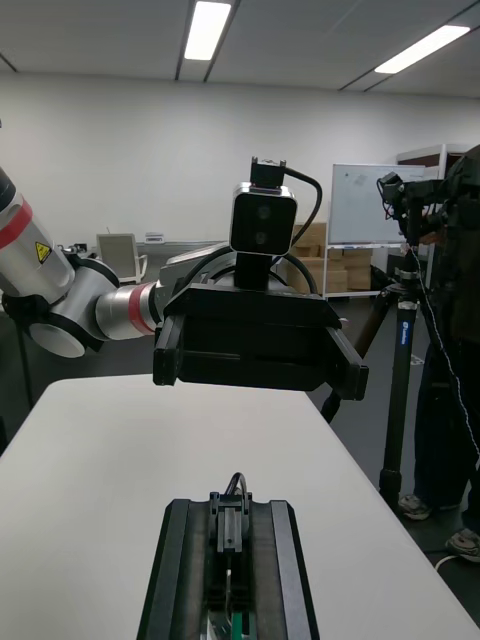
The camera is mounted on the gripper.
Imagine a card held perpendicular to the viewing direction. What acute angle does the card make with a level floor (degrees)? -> 74°
